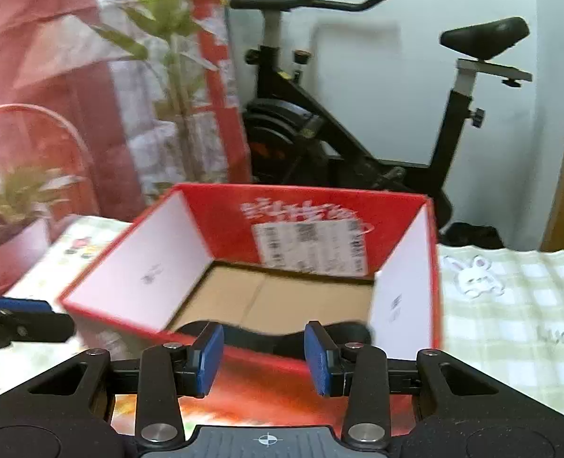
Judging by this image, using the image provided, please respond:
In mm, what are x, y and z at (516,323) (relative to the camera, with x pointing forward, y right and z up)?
(337, 280, -106)

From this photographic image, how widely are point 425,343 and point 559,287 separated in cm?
33.6

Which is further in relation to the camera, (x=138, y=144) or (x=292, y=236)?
(x=138, y=144)

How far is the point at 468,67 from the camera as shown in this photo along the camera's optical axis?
72.8cm

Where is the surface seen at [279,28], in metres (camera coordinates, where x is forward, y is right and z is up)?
(0.953, 0.000, 0.618)

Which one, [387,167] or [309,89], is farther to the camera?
[309,89]

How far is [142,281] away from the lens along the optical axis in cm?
36.0

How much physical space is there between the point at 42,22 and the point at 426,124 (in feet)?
3.82

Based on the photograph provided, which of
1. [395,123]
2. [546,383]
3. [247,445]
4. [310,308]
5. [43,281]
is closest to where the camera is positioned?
[247,445]

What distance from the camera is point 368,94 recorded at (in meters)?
1.18

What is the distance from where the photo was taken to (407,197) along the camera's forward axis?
0.35 m

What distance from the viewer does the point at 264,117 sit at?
1.11 m

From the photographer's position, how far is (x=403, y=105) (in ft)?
3.72

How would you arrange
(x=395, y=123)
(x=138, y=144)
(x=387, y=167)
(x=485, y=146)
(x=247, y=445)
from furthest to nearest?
1. (x=395, y=123)
2. (x=485, y=146)
3. (x=387, y=167)
4. (x=138, y=144)
5. (x=247, y=445)

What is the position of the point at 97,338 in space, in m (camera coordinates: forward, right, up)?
(0.262, -0.158, -0.093)

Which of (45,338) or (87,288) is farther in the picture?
(87,288)

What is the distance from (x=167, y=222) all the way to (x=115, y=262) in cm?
9.8

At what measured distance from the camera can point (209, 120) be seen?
94.3cm

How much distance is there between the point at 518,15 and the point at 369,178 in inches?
30.47

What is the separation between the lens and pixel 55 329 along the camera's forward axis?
160 mm

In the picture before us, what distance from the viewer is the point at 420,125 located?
113.7 centimetres

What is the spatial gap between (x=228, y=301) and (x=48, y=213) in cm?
46.6

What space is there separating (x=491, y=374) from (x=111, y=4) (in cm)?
92.5
